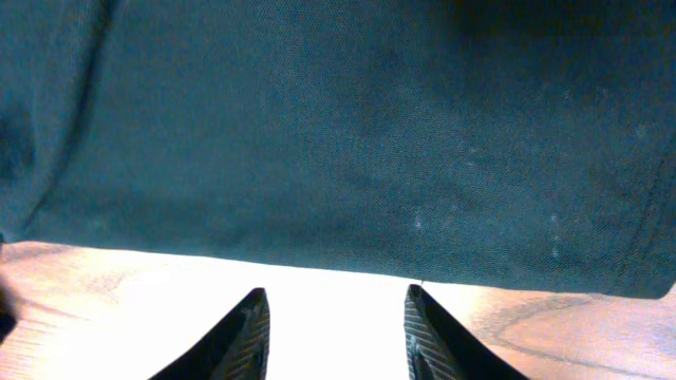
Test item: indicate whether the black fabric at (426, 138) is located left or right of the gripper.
For the black fabric at (426, 138), it's right.
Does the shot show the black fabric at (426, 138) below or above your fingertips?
The black fabric at (426, 138) appears above the fingertips in the shot.
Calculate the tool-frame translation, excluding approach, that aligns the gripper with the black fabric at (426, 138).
Go 3.7cm right and 3.2cm up.
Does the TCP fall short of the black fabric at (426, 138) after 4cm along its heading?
yes
